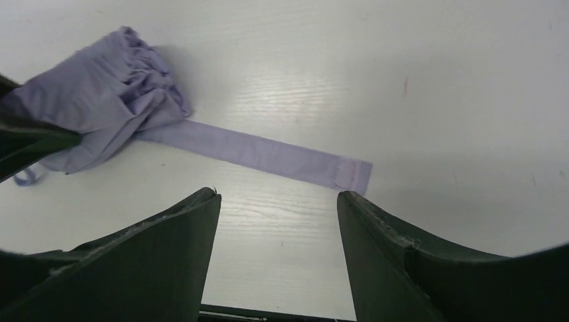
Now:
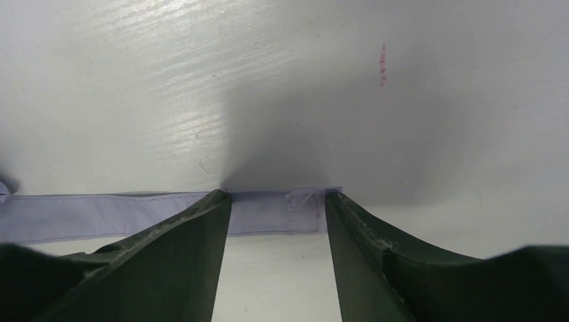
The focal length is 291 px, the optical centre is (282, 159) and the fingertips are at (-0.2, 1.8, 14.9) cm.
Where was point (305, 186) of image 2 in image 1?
[350, 156]
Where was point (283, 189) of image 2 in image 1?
[337, 154]
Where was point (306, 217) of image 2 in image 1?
[345, 177]
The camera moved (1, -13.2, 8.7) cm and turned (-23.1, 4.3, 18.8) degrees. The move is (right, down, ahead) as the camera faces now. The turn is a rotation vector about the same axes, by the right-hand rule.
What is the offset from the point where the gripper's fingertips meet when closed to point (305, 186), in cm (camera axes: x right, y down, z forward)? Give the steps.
Match in image 1: (350, 156)
Lens distortion: small
Without the rotation = (350, 156) rotated by (23.1, -4.3, -18.8) degrees = (308, 13)
Shift in y = 13 - 186 = -173 px
Pixels from centre = 13 - 159 = -146 px
Depth = (focal length * move down - pixels from centre * move ahead) / shift = (291 * (-13.2) - (-146) * 8.7) / (-173) = (-3841.2 - (-1270.2)) / (-173) = -2571 / (-173) = 14.9 cm
Right of the camera = (x - centre x) * depth / focal length = (305 - 282) * 14.9 / 291 = 1.2 cm
Down from the camera = (y - centre y) * depth / focal length = (186 - 159) * 14.9 / 291 = 1.4 cm
From the fingertips = (right, down, depth) - fingertips = (1.2, 1.4, 14.9) - (-0.2, 1.8, 14.9) = (1.4, -0.4, 0.0) cm
If I closed now, would that point be between the fingertips? yes
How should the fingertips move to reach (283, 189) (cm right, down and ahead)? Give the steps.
Match in image 1: (337, 154)
Lens distortion: small
Without the rotation = (337, 154) rotated by (23.1, -4.3, -18.8) degrees = (294, 16)
Shift in y = 16 - 189 = -173 px
Pixels from centre = 16 - 159 = -143 px
Depth = (focal length * move down - pixels from centre * move ahead) / shift = (291 * (-13.2) - (-143) * 8.7) / (-173) = (-3841.2 - (-1244.1)) / (-173) = -2597.1 / (-173) = 15.0 cm
Right of the camera = (x - centre x) * depth / focal length = (283 - 282) * 15.0 / 291 = 0.1 cm
Down from the camera = (y - centre y) * depth / focal length = (189 - 159) * 15.0 / 291 = 1.5 cm
From the fingertips = (right, down, depth) - fingertips = (0.1, 1.5, 15.0) - (-0.2, 1.8, 14.9) = (0.3, -0.3, 0.1) cm
If I closed now, would that point be between the fingertips? yes
